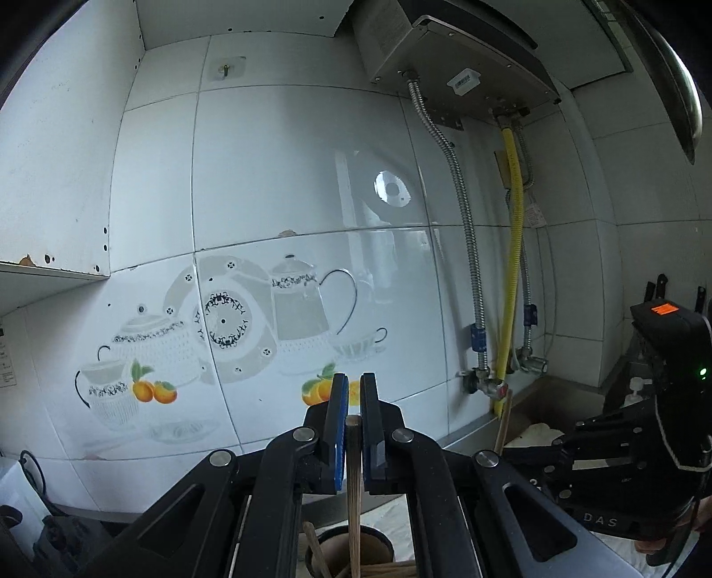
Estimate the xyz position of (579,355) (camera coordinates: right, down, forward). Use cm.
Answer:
(49.8, 10.4, 45.6)

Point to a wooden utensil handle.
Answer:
(353, 480)

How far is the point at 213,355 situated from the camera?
29.3cm

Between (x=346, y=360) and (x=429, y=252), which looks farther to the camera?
(x=429, y=252)

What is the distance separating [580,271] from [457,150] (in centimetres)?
35.7

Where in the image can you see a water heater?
[458,58]

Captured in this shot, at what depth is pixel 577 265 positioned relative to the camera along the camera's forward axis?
43.4 cm

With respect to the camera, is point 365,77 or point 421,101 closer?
point 421,101

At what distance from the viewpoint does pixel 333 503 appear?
332 millimetres

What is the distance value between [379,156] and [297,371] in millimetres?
326

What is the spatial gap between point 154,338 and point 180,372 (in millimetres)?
54

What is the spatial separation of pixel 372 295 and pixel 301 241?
0.389ft

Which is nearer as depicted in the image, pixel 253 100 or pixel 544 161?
pixel 253 100

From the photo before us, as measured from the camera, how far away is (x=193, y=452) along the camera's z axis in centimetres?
28.1

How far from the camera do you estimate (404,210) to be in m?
0.381

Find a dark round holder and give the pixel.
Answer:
[382,544]

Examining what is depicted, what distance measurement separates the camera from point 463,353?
0.438m

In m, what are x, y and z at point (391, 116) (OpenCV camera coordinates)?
(0.057, -0.317, 0.367)

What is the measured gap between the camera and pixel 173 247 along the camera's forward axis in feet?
0.876

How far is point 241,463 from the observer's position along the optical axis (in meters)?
0.065
